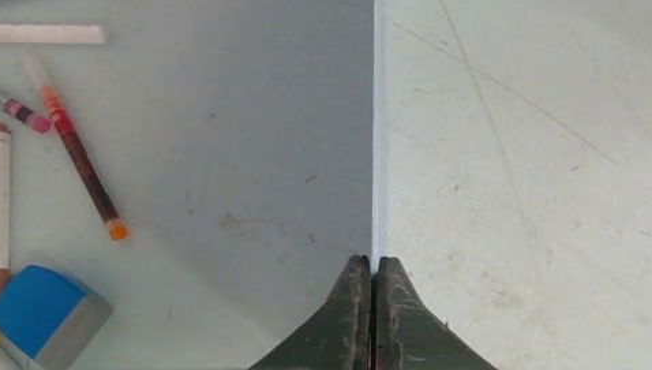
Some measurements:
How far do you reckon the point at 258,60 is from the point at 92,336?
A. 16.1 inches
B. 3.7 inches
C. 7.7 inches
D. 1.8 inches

C. 7.7 inches

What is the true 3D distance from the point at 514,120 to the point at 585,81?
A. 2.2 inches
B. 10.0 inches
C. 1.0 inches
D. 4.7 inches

A. 2.2 inches

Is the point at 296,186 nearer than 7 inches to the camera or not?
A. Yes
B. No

B. No

